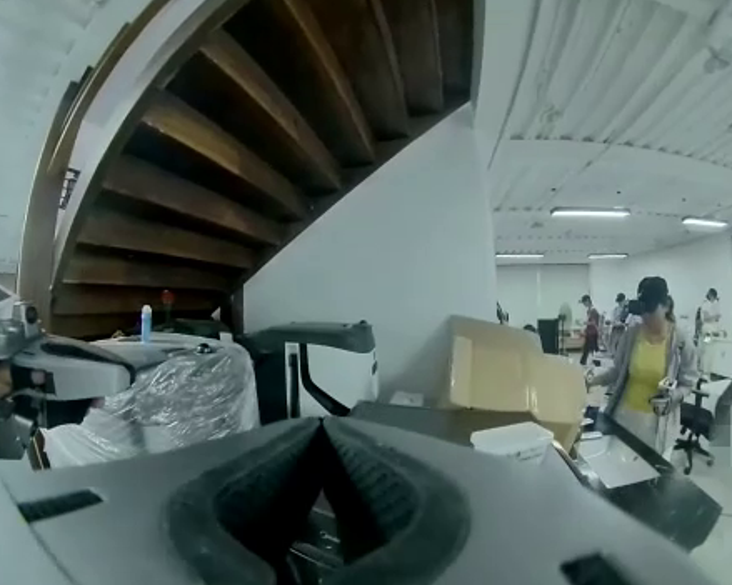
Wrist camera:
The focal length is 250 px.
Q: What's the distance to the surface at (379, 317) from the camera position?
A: 156.5 centimeters.
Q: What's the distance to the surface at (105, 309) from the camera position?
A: 93.6 centimeters.
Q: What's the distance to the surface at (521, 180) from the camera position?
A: 263.8 centimeters.
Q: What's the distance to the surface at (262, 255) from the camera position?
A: 166.0 centimeters.
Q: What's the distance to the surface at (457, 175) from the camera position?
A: 148.4 centimeters.
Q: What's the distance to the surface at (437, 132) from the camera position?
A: 147.5 centimeters.
